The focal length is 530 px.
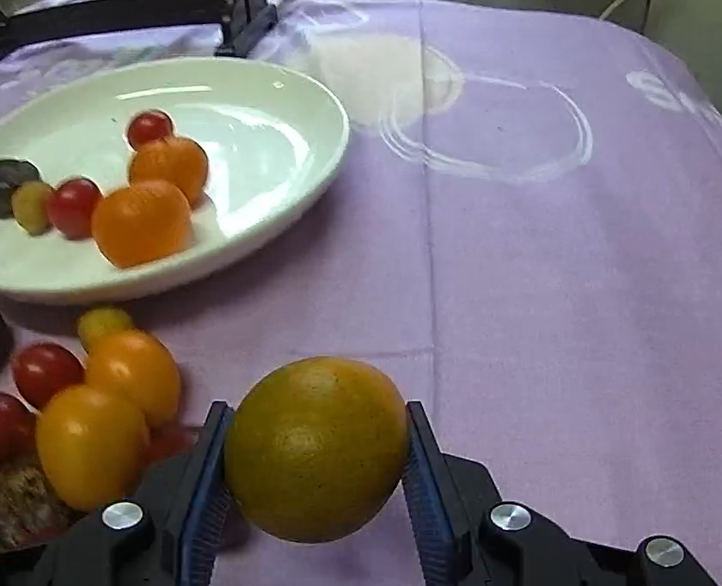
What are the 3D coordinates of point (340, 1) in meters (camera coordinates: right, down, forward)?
(-0.017, -0.323, 0.524)

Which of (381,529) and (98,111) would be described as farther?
(98,111)

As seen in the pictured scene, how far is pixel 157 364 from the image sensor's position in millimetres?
178

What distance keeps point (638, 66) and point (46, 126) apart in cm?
51.5

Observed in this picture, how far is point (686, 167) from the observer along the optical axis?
0.312m

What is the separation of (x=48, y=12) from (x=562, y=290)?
57.2cm

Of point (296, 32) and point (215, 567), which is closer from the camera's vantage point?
point (215, 567)

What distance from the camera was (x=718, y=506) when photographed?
15.7 centimetres

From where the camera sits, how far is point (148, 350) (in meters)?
0.179

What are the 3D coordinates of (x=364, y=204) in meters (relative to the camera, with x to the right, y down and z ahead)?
(0.002, -0.048, 0.285)

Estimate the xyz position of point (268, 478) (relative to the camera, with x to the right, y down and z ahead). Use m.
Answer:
(-0.017, 0.034, 0.093)

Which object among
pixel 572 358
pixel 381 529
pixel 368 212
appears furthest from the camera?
pixel 368 212

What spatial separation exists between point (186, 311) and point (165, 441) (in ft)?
0.274

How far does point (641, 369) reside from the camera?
0.670ft

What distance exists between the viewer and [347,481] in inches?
3.66

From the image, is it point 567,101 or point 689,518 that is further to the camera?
point 567,101

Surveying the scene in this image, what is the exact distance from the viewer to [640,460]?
0.175m

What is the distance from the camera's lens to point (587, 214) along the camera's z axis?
275 millimetres

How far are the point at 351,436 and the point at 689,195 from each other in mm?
303

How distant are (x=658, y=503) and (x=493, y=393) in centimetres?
8.0

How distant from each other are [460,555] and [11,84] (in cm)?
56.5

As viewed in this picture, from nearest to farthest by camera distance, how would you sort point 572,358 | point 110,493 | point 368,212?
point 110,493 < point 572,358 < point 368,212

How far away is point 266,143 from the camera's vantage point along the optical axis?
0.317 metres
